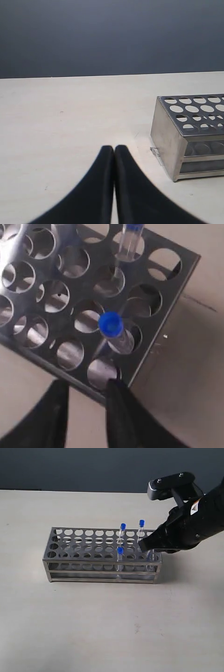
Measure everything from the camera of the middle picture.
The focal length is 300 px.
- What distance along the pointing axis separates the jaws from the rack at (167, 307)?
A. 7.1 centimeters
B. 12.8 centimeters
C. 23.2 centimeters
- A
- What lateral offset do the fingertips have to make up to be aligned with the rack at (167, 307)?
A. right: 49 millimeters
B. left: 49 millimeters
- A
